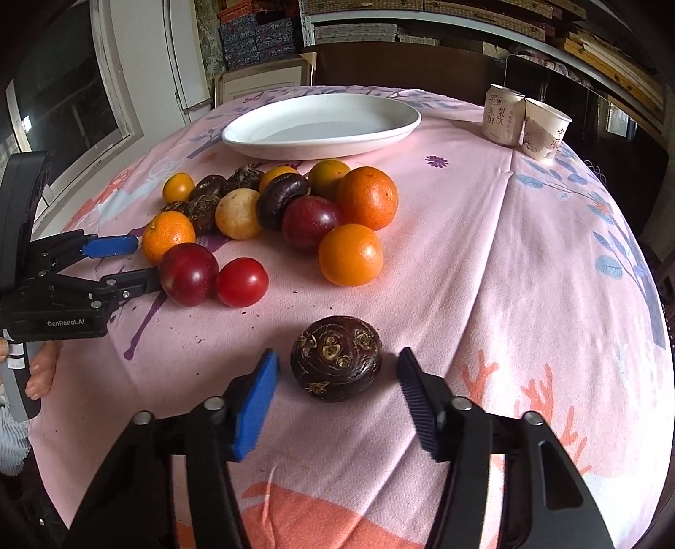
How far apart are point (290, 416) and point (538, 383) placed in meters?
0.13

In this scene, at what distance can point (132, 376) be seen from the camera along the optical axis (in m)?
0.12

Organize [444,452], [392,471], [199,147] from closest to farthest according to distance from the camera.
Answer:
[444,452], [392,471], [199,147]

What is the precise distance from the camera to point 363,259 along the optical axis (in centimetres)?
13.5

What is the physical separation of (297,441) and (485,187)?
0.849 feet

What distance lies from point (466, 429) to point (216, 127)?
1.884ft

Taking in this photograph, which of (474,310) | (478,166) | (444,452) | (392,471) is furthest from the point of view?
(478,166)

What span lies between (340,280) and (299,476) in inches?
4.00

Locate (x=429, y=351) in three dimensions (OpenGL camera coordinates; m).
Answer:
(0.046, -0.032, -0.123)

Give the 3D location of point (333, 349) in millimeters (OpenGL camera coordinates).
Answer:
(-2, -26, -108)

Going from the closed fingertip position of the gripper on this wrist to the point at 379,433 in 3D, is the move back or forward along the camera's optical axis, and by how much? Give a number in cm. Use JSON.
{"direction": "back", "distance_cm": 2.7}

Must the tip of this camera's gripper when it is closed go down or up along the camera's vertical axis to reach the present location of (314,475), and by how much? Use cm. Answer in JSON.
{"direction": "down", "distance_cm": 4.5}

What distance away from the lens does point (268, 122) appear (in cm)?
33.4

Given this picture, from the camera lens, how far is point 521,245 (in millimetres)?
165

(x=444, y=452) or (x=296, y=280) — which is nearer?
(x=444, y=452)

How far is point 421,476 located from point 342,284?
0.11 m

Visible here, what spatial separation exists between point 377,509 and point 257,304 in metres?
0.13

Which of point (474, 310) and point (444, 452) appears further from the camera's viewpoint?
point (474, 310)

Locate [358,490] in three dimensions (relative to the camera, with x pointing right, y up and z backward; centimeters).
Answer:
(0.8, -8.6, -8.6)

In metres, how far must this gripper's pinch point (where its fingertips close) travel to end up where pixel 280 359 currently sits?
0.03

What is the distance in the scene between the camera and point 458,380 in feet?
0.37

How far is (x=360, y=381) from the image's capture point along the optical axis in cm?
10.4

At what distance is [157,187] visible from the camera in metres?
0.28

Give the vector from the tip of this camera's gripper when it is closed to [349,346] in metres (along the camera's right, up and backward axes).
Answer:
(0.003, 0.012, 0.021)

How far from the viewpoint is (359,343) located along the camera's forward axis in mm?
110

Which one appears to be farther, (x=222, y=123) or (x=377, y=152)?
(x=222, y=123)

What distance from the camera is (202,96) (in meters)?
1.08
